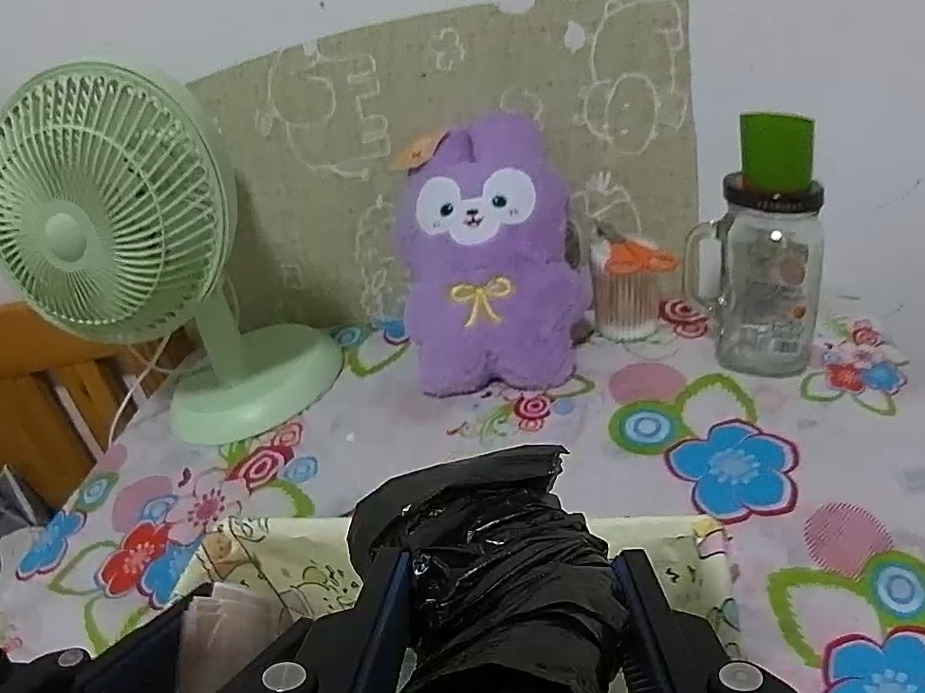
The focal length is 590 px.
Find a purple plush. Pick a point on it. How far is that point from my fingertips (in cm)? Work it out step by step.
Where the fingertips would meet: at (515, 579), depth ≈ 12.9 cm
Purple plush: at (496, 300), depth ≈ 40.2 cm
Ahead = object depth - fingertip depth = 40.2 - 12.9 = 27.3 cm
Right of the fingertips ≈ -1.1 cm
Down from the fingertips ≈ -11.8 cm
Distance = √(ahead² + right² + down²) = √(27.3² + (-1.1)² + (-11.8)²) = 29.8 cm
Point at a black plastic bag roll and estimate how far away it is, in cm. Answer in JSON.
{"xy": [517, 618], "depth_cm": 8.9}
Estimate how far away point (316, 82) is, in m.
0.430
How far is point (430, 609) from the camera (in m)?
0.106
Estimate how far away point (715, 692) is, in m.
0.071
